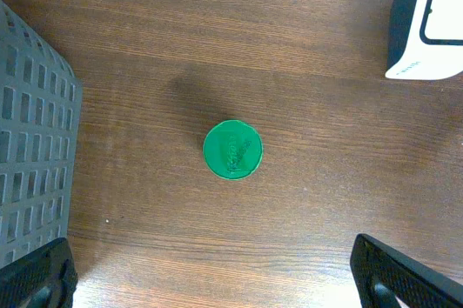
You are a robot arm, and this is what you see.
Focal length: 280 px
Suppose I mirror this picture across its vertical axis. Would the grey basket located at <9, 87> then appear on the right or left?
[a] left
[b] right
b
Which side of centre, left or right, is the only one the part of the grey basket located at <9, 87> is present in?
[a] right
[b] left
b
